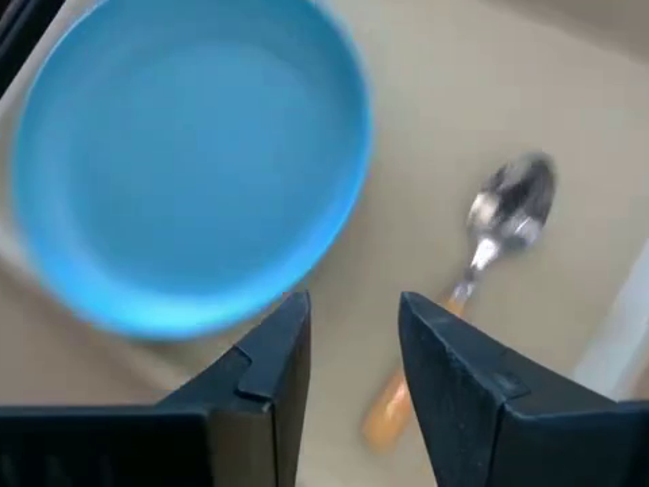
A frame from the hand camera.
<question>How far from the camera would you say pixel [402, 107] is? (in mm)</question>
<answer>The camera is 302mm from pixel [402, 107].</answer>
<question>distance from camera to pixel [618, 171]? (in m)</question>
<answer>Roughly 0.27m.</answer>
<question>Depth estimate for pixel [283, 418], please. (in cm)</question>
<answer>The camera is 6cm from pixel [283, 418].</answer>
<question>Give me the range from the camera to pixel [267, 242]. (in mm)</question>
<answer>Roughly 294mm.</answer>
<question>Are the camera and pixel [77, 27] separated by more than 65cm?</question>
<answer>No.</answer>
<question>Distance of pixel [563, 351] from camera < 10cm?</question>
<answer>No.</answer>
